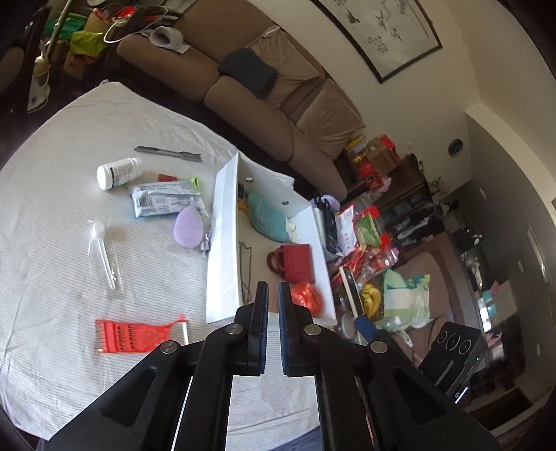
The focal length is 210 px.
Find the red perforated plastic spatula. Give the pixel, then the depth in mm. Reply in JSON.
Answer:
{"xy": [134, 337], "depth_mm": 249}

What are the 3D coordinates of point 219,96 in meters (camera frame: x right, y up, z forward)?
(-0.278, 0.690, 0.920)

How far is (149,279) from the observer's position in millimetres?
319

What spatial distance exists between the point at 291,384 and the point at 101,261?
475 mm

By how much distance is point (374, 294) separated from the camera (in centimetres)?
71.9

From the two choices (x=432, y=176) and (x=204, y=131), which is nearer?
(x=204, y=131)

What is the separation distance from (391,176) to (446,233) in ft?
3.378

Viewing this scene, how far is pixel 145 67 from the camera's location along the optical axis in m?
0.678

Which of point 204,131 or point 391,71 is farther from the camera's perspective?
point 391,71

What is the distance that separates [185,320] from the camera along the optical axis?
330 mm

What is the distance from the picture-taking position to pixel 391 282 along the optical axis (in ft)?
4.106

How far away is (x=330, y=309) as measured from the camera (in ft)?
1.683

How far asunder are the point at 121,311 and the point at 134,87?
1.132m

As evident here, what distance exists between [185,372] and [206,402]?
0.081ft

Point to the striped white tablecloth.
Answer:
[52,243]

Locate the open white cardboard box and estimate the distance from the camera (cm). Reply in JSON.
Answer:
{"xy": [222, 243], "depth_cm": 39.5}

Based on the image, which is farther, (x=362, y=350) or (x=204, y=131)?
(x=204, y=131)

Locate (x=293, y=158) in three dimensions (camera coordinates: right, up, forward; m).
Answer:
(0.123, 0.450, 1.283)

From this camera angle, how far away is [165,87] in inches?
31.67

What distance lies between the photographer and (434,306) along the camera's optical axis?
133.1 cm
